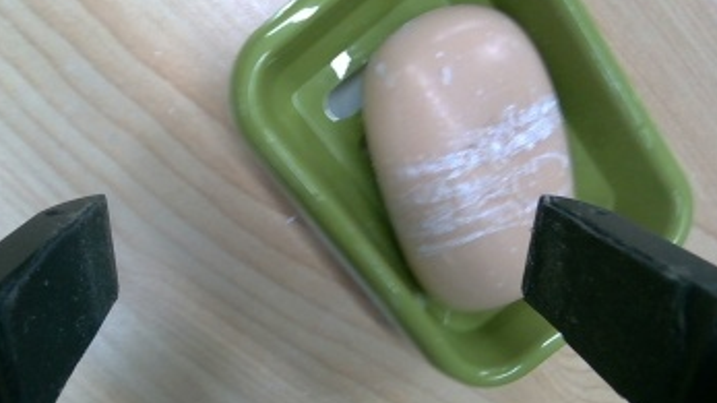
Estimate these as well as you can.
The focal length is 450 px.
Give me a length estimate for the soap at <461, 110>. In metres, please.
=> Roughly 0.087 m at its longest.
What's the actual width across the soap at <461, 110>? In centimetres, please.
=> I'd estimate 5.3 cm.
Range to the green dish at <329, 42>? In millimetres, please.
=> Roughly 139 mm.
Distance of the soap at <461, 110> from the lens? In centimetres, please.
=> Depth: 11.8 cm.
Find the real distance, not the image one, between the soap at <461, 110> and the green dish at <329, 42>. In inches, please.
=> Approximately 1.8 in.
